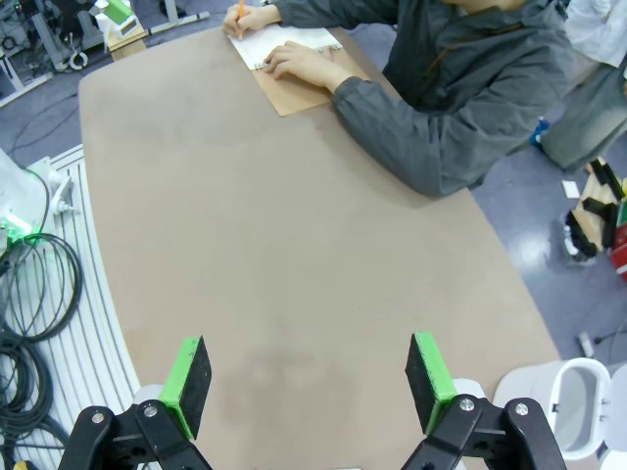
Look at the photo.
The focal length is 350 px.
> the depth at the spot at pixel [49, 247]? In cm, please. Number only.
60.1
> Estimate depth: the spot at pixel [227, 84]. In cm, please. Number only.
61.3
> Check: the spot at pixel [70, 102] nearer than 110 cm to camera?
no
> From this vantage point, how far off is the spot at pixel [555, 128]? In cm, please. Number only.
164.9
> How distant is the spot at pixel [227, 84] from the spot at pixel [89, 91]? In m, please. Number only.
0.304
